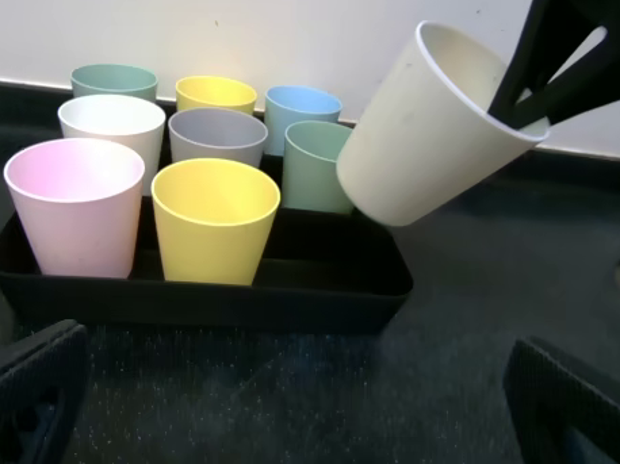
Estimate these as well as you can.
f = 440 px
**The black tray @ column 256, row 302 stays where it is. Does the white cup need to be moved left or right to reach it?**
left

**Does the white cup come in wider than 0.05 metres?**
Yep.

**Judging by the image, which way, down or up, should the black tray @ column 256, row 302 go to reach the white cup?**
up

